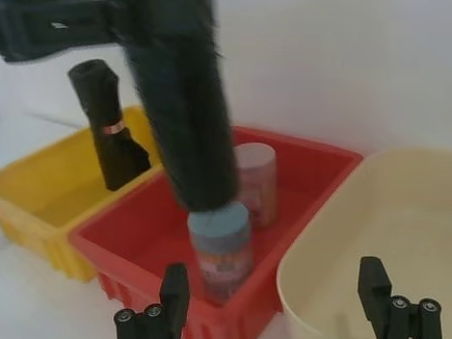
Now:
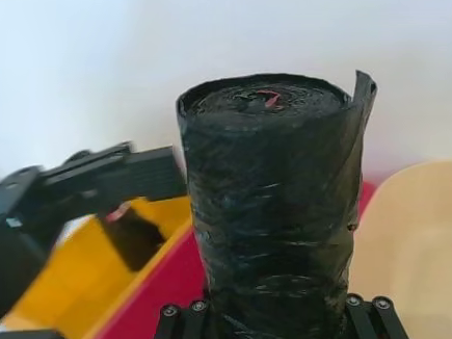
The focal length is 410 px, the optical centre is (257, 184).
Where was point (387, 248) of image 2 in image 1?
[361, 212]
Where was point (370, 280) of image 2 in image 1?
[342, 234]
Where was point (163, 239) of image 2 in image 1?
[149, 167]
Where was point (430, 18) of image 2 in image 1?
out of view
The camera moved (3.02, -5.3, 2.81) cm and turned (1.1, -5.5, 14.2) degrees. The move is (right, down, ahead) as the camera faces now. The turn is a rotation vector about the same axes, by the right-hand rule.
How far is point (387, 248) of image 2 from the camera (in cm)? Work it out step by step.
Match in image 1: (361, 212)
Lens distortion: small
Corrected for the turn = (361, 212) rotated by (-1.1, 5.5, -14.2) degrees = (409, 189)
Disparity in y = 189 - 248 = -59 px
Pixels from centre = 189 - 184 = 5 px
Depth = (focal length * move down - pixels from centre * move ahead) / disparity = (410 * (-5.3) - 5 * 2.81) / (-59) = (-2173 - 14.05) / (-59) = -2187.05 / (-59) = 37.1 cm
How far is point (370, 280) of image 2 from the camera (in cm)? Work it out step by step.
Match in image 1: (342, 234)
Lens distortion: small
Corrected for the turn = (342, 234) rotated by (-1.1, 5.5, -14.2) degrees = (395, 215)
Disparity in y = 215 - 280 = -65 px
Pixels from centre = 215 - 184 = 31 px
Depth = (focal length * move down - pixels from centre * move ahead) / disparity = (410 * (-5.3) - 31 * 2.81) / (-65) = (-2173 - 87.11) / (-65) = -2260.11 / (-65) = 34.8 cm
